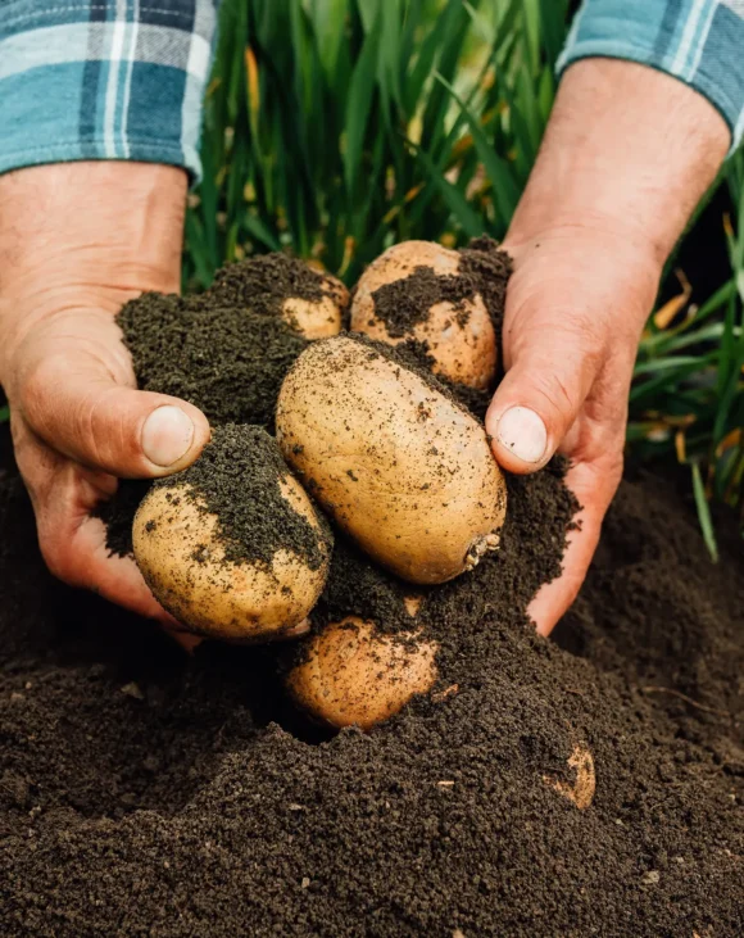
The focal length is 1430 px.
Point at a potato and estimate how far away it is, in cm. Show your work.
Position in the image: (391, 461)
Opposite edges: (299, 358), (479, 558)
Size in pixels = √((479 − 299)² + (558 − 358)²) = 269 px
Physical size ≈ 9.8 cm
Distance from the camera = focal length × physical size / size in pixels = 1430 × 9.8 / 269 = 52.1 cm
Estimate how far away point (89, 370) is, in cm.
56.0
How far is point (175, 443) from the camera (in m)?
0.506
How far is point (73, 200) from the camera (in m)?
0.665
